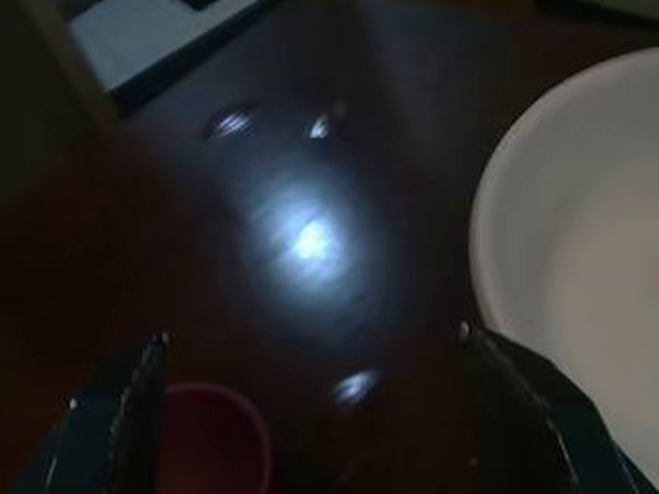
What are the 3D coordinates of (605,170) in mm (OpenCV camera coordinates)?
(90, -25, 269)

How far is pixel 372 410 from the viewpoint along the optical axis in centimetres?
34.2

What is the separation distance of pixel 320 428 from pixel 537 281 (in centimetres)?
13.5

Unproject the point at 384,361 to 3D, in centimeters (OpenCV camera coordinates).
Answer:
(2.4, 5.2, 36.2)

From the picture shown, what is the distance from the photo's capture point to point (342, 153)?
1.623 feet

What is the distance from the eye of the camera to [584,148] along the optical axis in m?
0.273

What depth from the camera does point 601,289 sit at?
253 millimetres

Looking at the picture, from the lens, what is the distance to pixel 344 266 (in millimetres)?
420

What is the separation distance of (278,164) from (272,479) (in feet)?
0.925

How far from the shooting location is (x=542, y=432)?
85mm

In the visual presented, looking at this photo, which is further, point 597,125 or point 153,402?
point 597,125

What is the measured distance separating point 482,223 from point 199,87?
1.425 ft

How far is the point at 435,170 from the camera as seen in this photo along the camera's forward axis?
45.0 cm

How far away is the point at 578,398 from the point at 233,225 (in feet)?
1.324

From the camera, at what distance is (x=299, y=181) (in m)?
0.490

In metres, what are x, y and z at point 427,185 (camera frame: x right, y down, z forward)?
(0.053, -0.034, 0.443)

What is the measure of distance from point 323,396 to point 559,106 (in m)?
0.163

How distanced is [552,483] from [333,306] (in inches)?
12.62

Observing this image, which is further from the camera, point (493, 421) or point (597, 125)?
point (597, 125)

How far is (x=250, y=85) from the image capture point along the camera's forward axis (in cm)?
61.0
